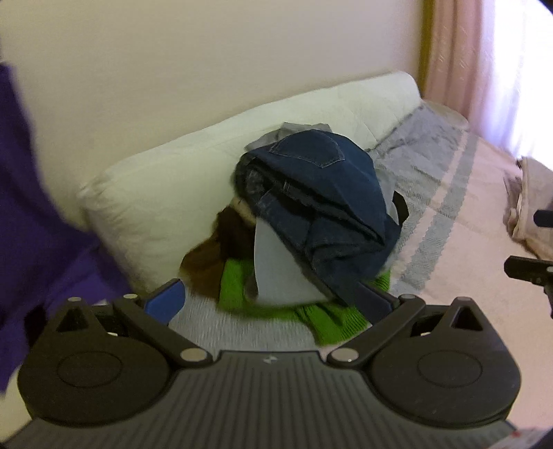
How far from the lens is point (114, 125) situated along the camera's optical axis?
1.588 ft

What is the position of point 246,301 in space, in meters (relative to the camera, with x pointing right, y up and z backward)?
(-0.052, -0.133, -0.456)

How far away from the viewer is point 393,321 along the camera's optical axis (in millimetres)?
77

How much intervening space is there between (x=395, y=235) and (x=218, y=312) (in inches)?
15.03

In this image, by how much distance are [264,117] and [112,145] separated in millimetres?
374

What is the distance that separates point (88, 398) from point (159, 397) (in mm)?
19

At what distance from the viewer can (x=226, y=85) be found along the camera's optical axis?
614 mm

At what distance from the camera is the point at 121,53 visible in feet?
1.308

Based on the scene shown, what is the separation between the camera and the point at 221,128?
1.736 ft

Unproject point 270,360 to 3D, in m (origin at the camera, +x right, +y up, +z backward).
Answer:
(-0.001, -0.034, -0.061)

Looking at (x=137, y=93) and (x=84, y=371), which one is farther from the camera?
(x=137, y=93)

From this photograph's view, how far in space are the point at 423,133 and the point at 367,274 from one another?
787mm

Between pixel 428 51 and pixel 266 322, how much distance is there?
5.551ft

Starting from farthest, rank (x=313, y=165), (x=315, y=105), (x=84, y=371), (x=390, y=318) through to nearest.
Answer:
(x=315, y=105) → (x=313, y=165) → (x=390, y=318) → (x=84, y=371)

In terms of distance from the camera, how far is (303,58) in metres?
0.706

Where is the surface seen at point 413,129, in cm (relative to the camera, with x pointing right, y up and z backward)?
(55.9, 40.2, -87.1)

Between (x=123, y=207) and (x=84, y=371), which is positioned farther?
(x=123, y=207)

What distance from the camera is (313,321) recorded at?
1.463 feet

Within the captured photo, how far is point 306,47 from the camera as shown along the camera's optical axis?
2.253 ft

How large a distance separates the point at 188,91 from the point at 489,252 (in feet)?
3.052

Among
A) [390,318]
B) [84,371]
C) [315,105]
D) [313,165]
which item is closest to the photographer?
[84,371]

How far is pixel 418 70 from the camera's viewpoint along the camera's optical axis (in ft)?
3.850

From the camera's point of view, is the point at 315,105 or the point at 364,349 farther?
the point at 315,105
